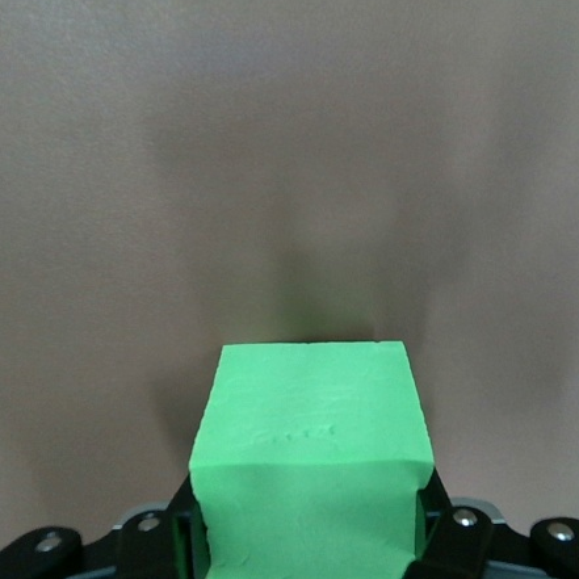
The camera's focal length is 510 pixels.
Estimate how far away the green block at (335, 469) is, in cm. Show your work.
Physical span ≈ 5.5 cm
Edge pixels: (191, 469), (432, 469)
Span in pixels = 432 − 191 = 241 px
Depth = focal length × physical span / span in pixels = 510 × 5.5 / 241 = 11.6 cm
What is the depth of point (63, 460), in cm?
17.8
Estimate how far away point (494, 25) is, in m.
0.143
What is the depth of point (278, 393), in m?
0.140
